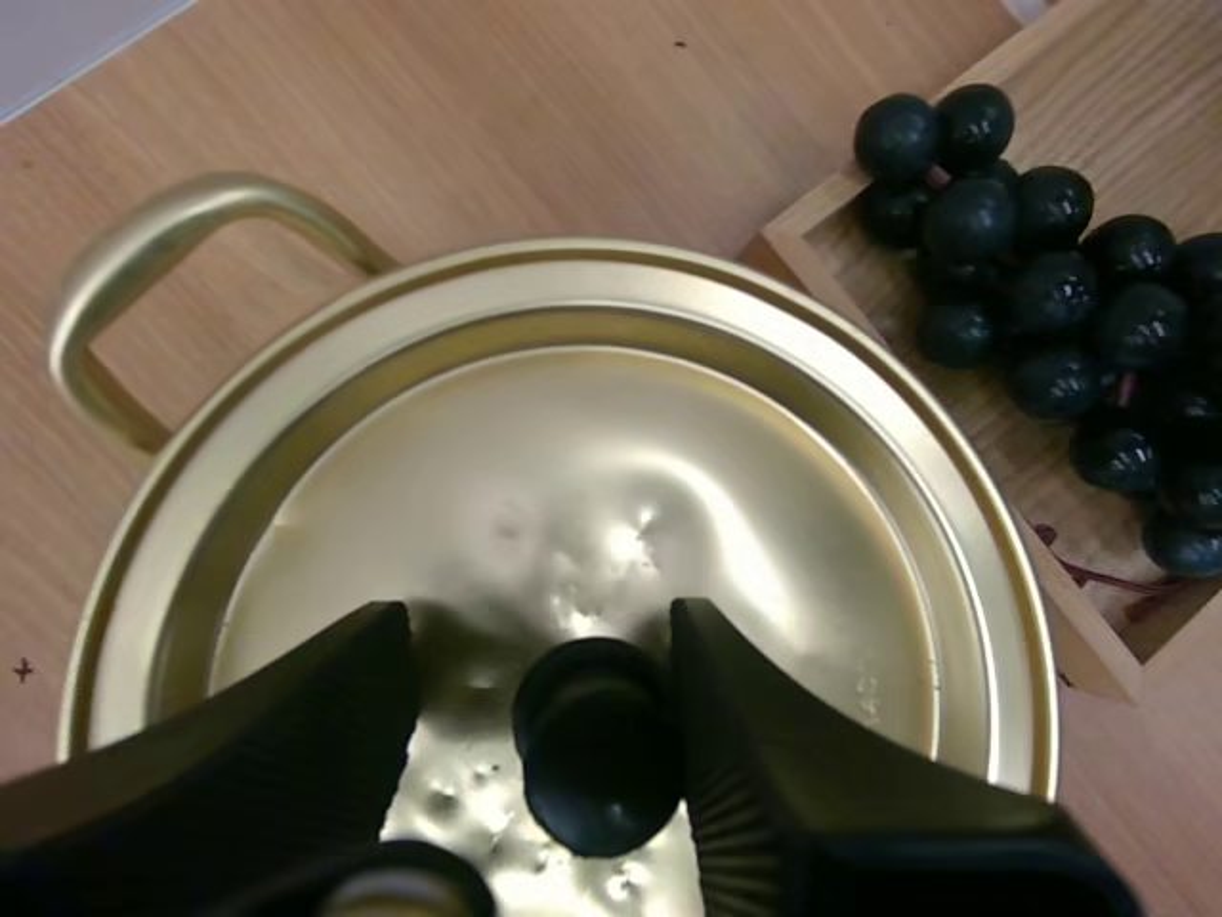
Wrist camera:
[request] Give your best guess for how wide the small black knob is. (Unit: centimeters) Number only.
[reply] 2.3
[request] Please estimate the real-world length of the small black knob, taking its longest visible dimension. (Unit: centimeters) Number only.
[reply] 3.3
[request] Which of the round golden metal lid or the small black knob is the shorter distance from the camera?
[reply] small black knob
